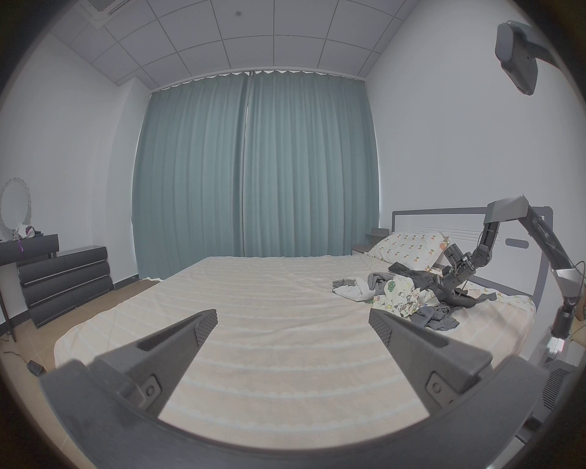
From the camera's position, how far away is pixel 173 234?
1701 millimetres

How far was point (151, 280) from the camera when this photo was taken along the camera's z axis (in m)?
1.732

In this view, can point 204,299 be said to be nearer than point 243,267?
Yes

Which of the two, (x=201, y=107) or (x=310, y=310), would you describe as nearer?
(x=310, y=310)

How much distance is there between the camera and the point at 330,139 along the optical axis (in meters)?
1.723

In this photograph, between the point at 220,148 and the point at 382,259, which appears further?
the point at 220,148

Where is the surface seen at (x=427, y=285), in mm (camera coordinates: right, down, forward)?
(589, 221, 534)

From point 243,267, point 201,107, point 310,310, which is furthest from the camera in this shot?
point 201,107

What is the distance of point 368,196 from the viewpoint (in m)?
1.864

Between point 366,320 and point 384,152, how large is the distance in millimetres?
1927

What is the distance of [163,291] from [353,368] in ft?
3.087

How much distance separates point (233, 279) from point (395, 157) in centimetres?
194.8

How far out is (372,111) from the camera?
170.6 cm

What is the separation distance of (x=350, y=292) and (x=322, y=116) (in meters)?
2.025

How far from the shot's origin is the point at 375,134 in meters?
1.734

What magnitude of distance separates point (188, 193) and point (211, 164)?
44.1 cm

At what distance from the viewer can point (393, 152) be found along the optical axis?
1466 mm

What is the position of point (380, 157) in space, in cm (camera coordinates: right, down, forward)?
(112.5, -96.7, 172.0)

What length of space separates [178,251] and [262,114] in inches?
78.84

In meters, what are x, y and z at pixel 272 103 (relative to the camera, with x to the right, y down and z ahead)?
(-0.245, -1.639, 1.630)

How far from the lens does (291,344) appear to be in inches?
16.16

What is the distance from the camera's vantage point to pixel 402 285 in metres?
0.596

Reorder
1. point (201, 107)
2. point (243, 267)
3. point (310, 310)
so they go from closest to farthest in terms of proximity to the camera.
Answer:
point (310, 310), point (243, 267), point (201, 107)
